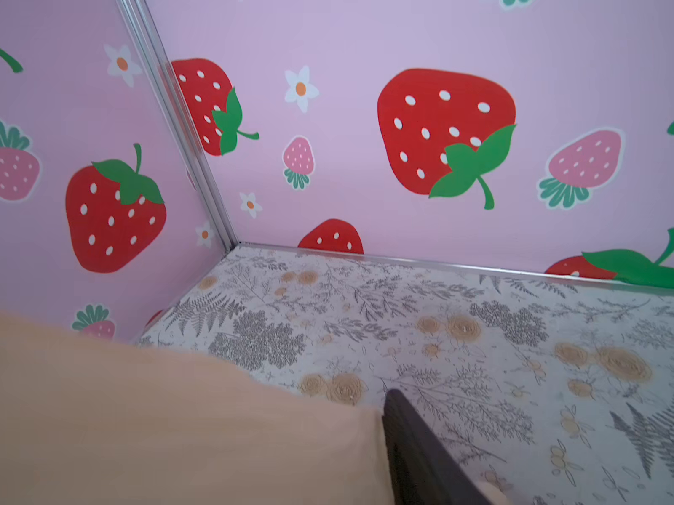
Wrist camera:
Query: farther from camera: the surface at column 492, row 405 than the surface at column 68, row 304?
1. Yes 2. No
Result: 2. No
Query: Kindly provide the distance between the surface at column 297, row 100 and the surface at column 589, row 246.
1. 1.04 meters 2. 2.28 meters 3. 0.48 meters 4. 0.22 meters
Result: 3. 0.48 meters
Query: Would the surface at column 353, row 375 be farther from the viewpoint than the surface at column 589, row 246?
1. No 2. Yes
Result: 1. No
